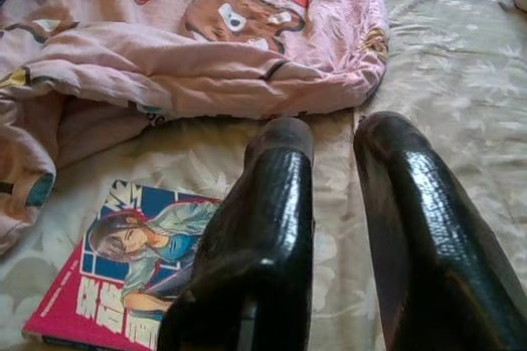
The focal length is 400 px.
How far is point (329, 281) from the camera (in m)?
0.360
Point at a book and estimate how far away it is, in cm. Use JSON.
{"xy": [113, 291], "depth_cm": 32.9}
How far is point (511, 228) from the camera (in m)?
0.428
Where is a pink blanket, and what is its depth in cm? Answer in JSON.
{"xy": [171, 6], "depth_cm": 66.5}
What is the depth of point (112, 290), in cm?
33.0
